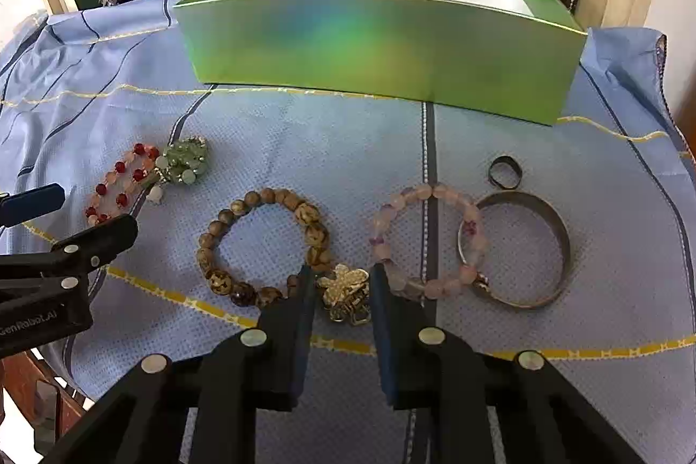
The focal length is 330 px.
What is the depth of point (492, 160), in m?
0.175
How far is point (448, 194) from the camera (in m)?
0.163
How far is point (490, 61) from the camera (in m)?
0.170
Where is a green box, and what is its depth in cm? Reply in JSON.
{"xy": [449, 27], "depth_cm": 16.1}
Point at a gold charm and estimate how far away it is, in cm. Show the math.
Pixel: (346, 293)
Opposite edges: (342, 263), (344, 320)
Span in the image = sqrt((344 - 342)**2 + (320 - 263)**2) = 57 px
Actual span ~ 2.3 cm
Depth = focal length * actual span / span in the image = 330 * 2.3 / 57 = 13.3 cm
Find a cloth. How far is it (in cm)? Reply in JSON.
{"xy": [84, 85], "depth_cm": 29.3}
